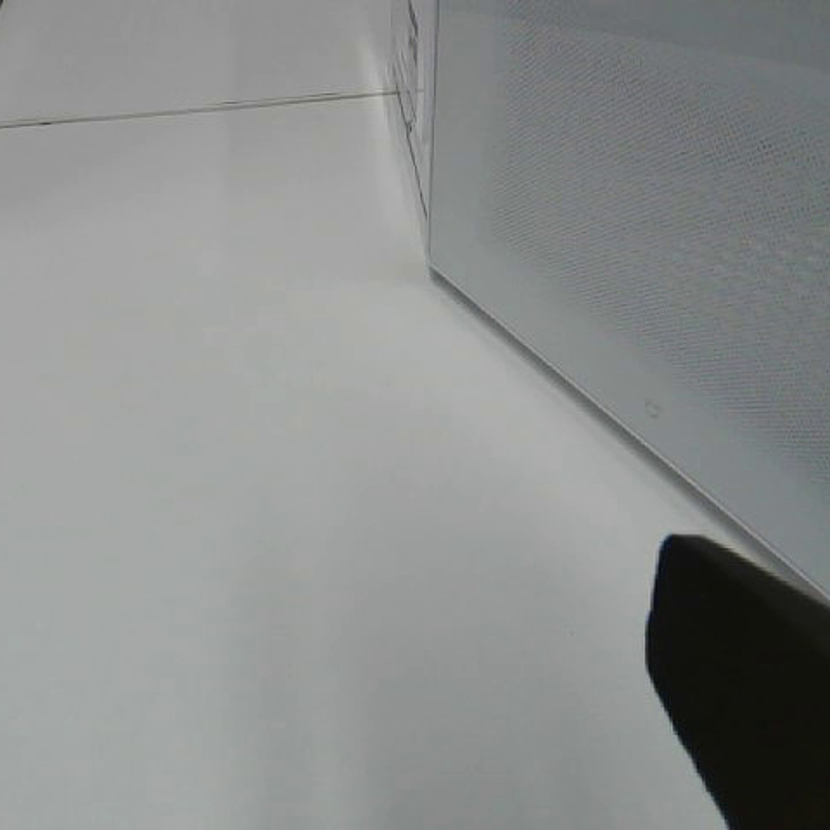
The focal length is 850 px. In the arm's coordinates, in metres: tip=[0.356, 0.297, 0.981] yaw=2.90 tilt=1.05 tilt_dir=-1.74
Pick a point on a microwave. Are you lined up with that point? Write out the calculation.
Microwave: at (642, 172)
Where the gripper would land, going straight down: below the image
Gap right in the image ≈ 0.126 m
Gap up in the image ≈ 0.238 m
Image right, in the arm's axes = (cos(yaw), sin(yaw)) = (cos(2.90), sin(2.90)) = (-0.971, 0.239)
Image up, in the arm's axes = (-sin(yaw), cos(yaw)) = (-0.239, -0.971)
Move = gap right × image right + gap up × image up = 0.126 × (-0.971, 0.239) + 0.238 × (-0.239, -0.971) = (-0.179, -0.201) m
Target = tip + move = (0.356, 0.297) + (-0.179, -0.201) = (0.177, 0.096) m
Distance to move = √((-0.179)² + (-0.201)²) = 0.269 m
Lined up (within 0.02 m)? 0.269 ≥ 0.02, so no
